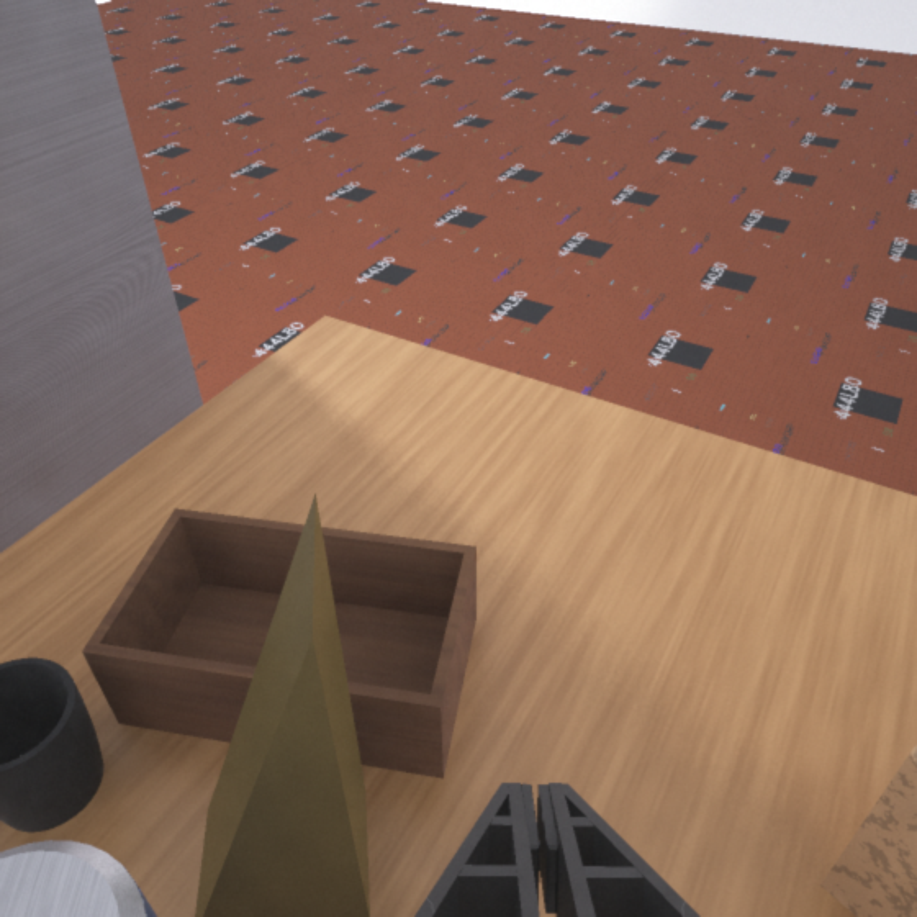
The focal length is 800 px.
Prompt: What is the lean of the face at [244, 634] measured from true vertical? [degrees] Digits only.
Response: 90

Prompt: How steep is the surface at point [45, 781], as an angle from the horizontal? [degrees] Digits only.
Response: 87

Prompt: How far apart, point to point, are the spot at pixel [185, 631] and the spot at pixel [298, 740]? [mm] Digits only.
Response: 191

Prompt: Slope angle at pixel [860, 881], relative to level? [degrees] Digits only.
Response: 90

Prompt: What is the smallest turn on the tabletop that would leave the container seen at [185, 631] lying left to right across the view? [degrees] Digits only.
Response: 10

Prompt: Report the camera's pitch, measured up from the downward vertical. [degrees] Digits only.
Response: 50

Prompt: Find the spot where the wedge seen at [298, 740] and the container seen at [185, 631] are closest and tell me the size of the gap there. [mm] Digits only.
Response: 10

